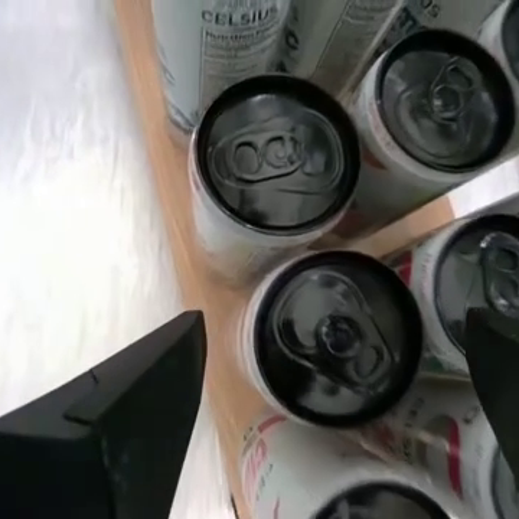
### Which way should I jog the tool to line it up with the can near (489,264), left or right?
Should be right.

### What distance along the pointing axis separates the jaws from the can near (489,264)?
Estimated 5.3 cm.

